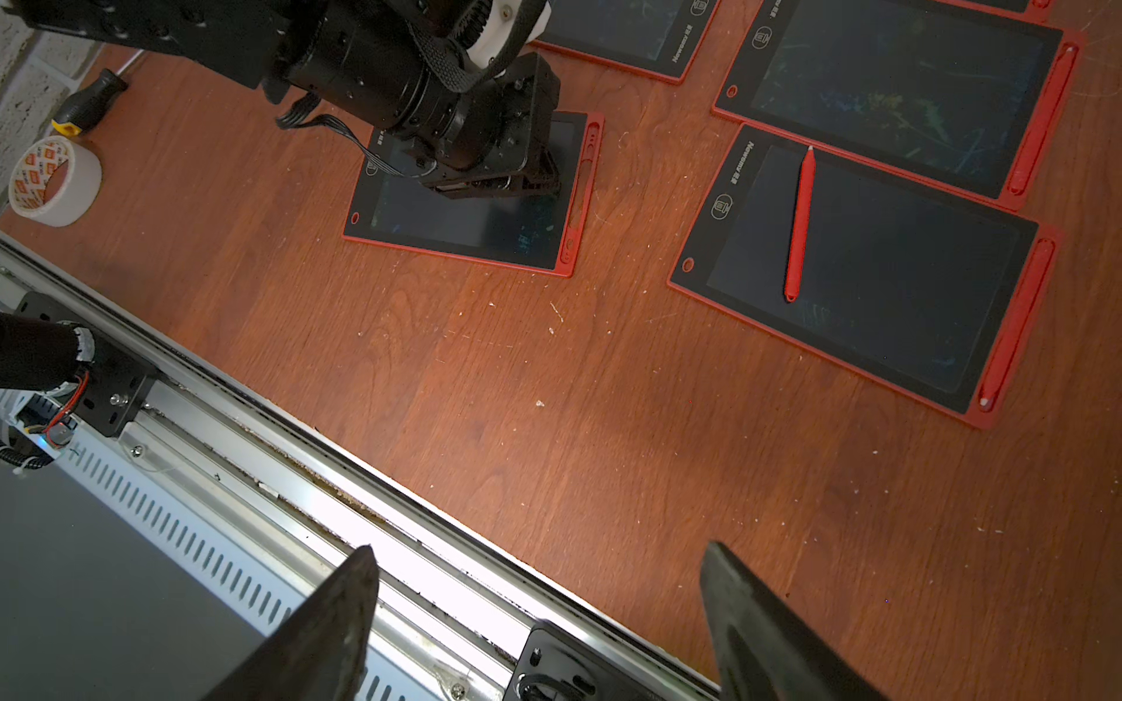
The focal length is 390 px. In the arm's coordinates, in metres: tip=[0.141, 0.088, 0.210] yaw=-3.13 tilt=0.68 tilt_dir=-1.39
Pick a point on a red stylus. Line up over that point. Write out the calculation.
Red stylus: pixel (808, 159)
Where the gripper would land: (586, 479)
Gap right in the image ~ 0.174 m
Gap up in the image ~ 0.226 m
Image right, in the arm's axes = (cos(yaw), sin(yaw)) = (cos(-3.13), sin(-3.13)) = (-1.000, -0.012)
Image up, in the arm's axes = (-sin(yaw), cos(yaw)) = (0.012, -1.000)
Move = gap right * image right + gap up * image up = 0.174 * (-1.000, -0.012) + 0.226 * (0.012, -1.000) = (-0.171, -0.228) m
New position = tip + move = (0.141, 0.088) + (-0.171, -0.228) = (-0.030, -0.140) m
Length of the move = sqrt((-0.171)**2 + (-0.228)**2) = 0.285 m
Lined up already (within 0.02 m)? 0.285 >= 0.02, so no
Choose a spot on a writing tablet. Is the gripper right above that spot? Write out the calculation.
Writing tablet: pixel (633, 35)
Where the gripper would land: (586, 479)
Gap right in the image ~ 0.045 m
Gap up in the image ~ 0.350 m
Image right, in the arm's axes = (cos(yaw), sin(yaw)) = (cos(-3.13), sin(-3.13)) = (-1.000, -0.012)
Image up, in the arm's axes = (-sin(yaw), cos(yaw)) = (0.012, -1.000)
Move = gap right * image right + gap up * image up = 0.045 * (-1.000, -0.012) + 0.350 * (0.012, -1.000) = (-0.041, -0.351) m
New position = tip + move = (0.141, 0.088) + (-0.041, -0.351) = (0.100, -0.263) m
Length of the move = sqrt((-0.041)**2 + (-0.351)**2) = 0.353 m
Lined up (within 0.02 m)? 0.353 >= 0.02, so no
